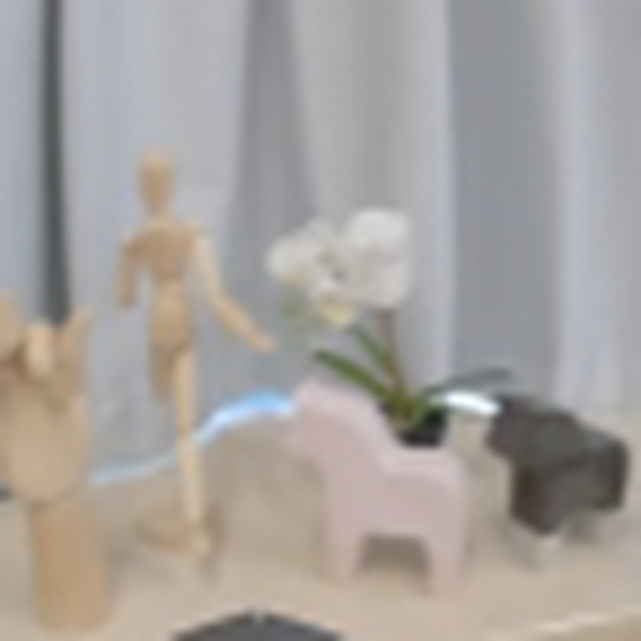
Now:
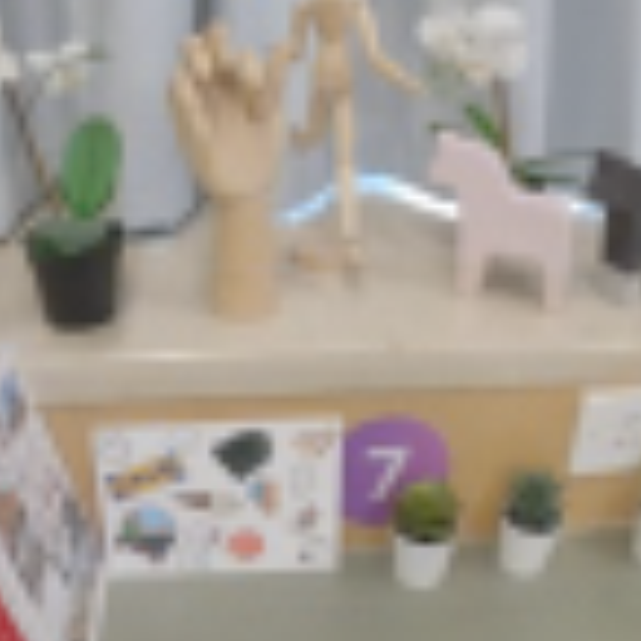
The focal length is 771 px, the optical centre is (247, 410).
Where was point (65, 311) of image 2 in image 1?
out of view
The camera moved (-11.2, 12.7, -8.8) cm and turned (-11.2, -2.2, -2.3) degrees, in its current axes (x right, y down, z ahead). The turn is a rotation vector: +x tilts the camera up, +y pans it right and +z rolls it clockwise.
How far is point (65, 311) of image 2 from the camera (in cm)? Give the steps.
Match in image 1: out of view, so can't triangulate
Depth by eye ≈ 64.8 cm
